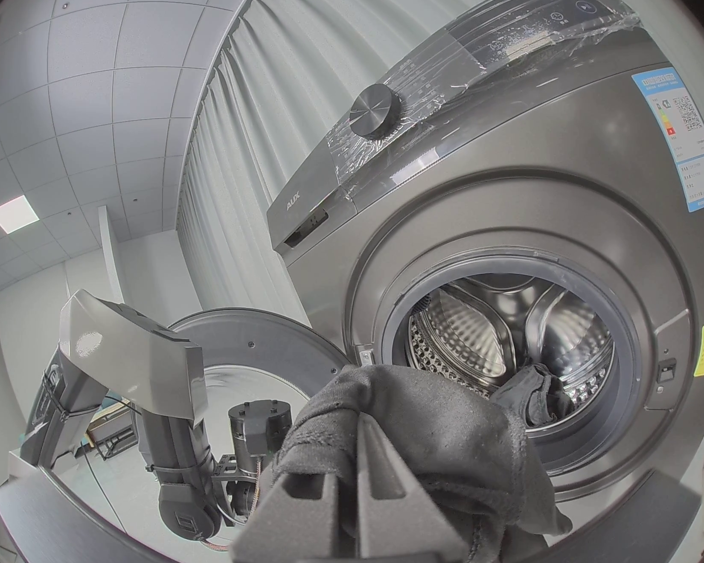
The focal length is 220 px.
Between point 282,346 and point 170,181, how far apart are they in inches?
146.22

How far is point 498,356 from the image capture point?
0.47 meters

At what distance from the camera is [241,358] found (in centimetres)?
29.7

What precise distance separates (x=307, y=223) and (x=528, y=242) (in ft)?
0.93

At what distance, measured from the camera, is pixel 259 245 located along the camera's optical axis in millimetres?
1464

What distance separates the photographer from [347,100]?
79.2cm

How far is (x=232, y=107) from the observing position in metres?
1.31

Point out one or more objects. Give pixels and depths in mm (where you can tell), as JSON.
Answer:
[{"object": "dark grey garment", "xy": [445, 444]}, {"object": "washing machine", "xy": [529, 190], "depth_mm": 150}, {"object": "open door", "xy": [252, 344], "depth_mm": 303}, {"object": "drum", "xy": [478, 328], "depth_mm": 495}]

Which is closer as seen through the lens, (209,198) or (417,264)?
(417,264)

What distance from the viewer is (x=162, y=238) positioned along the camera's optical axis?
336.3cm

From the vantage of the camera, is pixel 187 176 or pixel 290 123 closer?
pixel 290 123

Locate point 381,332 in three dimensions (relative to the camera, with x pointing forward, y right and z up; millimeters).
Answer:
(309, 42, -73)

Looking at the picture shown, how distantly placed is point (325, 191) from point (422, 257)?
0.15 m

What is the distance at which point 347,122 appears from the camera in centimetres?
24.0

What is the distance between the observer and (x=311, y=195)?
306 mm

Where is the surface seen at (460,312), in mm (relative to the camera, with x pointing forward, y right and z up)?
(522, 273, -75)

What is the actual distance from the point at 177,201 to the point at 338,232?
4.19 meters

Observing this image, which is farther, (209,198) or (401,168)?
(209,198)
